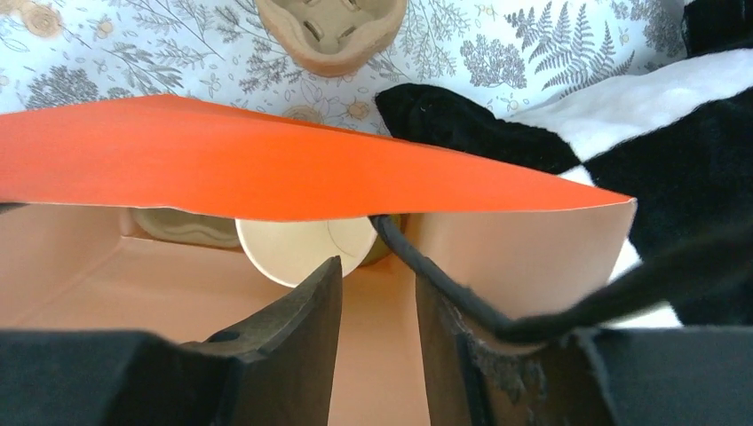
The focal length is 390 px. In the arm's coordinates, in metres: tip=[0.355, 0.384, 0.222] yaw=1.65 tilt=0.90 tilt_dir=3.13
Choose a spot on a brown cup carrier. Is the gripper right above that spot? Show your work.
Brown cup carrier: pixel (333, 33)
Where the gripper would land: (354, 241)
Offset right in the image ≈ -0.020 m
Offset up in the image ≈ 0.183 m
Image right, in the arm's axes = (cos(yaw), sin(yaw)) = (cos(1.65), sin(1.65)) = (-0.079, 0.997)
Image up, in the arm's axes = (-sin(yaw), cos(yaw)) = (-0.997, -0.079)
Move = offset right × image right + offset up × image up = -0.020 × (-0.079, 0.997) + 0.183 × (-0.997, -0.079) = (-0.181, -0.034) m
Goal = tip + move = (0.355, 0.384) + (-0.181, -0.034) = (0.174, 0.350) m
Distance to move = √((-0.181)² + (-0.034)²) = 0.184 m
Lined up (within 0.02 m)? 0.184 ≥ 0.02, so no
